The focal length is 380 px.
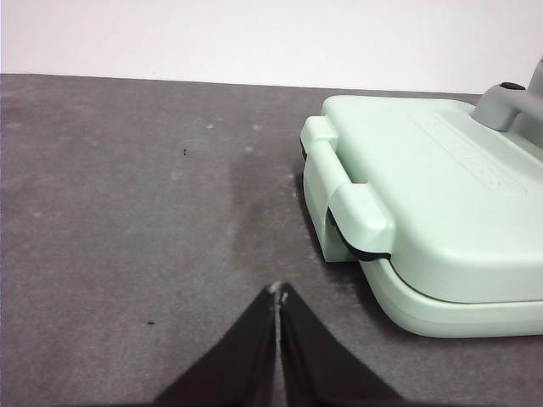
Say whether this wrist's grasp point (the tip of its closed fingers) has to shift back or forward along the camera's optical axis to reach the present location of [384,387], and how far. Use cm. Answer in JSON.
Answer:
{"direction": "back", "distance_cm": 5.4}

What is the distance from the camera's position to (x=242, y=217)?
0.35m

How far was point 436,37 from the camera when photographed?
681 millimetres

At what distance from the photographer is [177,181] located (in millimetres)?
386

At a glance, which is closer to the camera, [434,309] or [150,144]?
[434,309]

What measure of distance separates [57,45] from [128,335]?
552mm

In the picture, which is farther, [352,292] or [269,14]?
[269,14]

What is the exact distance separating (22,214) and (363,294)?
283 mm

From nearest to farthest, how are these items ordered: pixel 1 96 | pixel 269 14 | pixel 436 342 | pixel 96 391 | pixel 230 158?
pixel 96 391 < pixel 436 342 < pixel 230 158 < pixel 1 96 < pixel 269 14

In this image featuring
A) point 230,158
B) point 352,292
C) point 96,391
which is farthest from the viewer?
point 230,158

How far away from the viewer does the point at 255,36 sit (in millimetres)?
638

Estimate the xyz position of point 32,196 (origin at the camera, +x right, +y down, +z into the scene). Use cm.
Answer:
(-21.7, -0.7, 34.2)

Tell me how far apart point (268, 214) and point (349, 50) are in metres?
0.45

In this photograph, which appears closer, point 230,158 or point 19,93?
point 230,158

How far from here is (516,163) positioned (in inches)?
11.10

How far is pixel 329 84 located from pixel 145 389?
2.004ft

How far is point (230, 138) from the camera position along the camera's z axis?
48.4 centimetres

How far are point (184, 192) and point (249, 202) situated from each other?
6.4cm

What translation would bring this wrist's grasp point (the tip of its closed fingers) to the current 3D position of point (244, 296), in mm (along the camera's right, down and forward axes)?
(-24, 35, 146)

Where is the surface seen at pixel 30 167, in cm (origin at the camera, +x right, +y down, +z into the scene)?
(-24.3, -3.6, 38.2)

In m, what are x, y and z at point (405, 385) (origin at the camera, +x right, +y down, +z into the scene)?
(0.074, 0.106, 0.225)

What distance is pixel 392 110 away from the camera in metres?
0.36

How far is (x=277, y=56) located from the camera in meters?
0.66

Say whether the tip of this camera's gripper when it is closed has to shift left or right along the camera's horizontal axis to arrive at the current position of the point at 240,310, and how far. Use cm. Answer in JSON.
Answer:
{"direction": "left", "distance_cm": 2.6}

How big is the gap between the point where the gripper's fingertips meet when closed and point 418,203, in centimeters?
13.6

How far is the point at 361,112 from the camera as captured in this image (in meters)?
0.35

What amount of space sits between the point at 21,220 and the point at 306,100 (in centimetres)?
44.9
